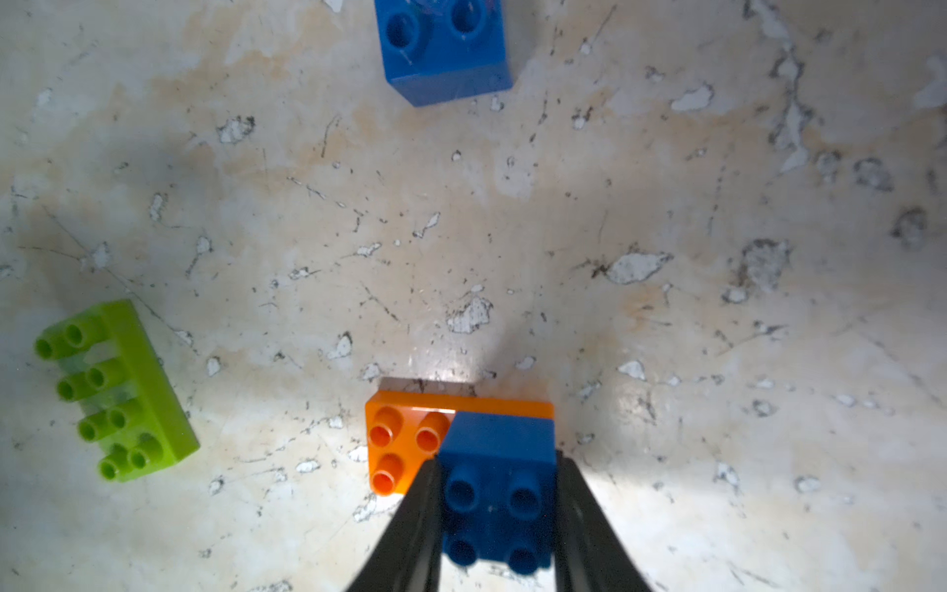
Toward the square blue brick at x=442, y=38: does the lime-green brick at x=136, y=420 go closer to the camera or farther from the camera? Closer
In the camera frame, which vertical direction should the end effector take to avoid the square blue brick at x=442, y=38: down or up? Down
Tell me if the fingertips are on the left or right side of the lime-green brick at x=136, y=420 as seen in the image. Right
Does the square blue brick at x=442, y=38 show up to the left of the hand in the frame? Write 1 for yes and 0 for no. 1
